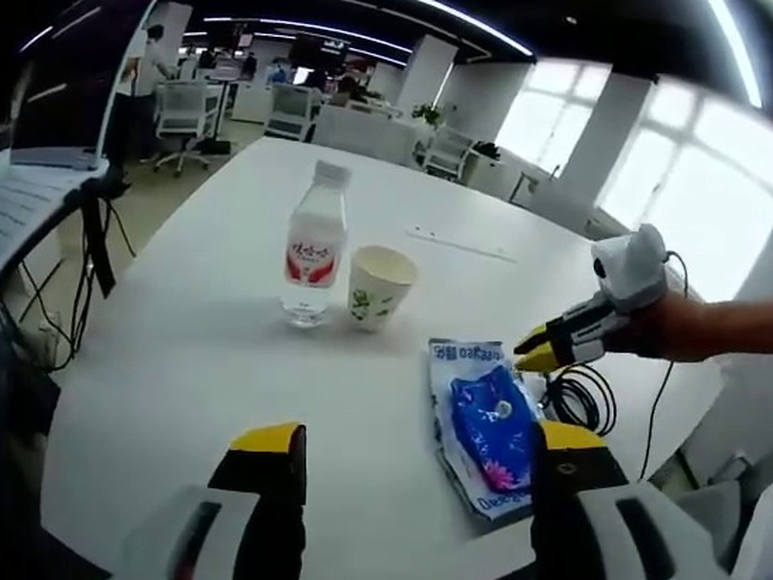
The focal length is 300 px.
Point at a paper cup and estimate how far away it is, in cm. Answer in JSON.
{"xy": [371, 306], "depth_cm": 31.4}
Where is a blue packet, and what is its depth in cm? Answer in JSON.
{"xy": [490, 411], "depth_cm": 28.3}
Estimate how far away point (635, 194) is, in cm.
219.2
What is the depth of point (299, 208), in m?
0.233
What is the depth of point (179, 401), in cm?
18.0
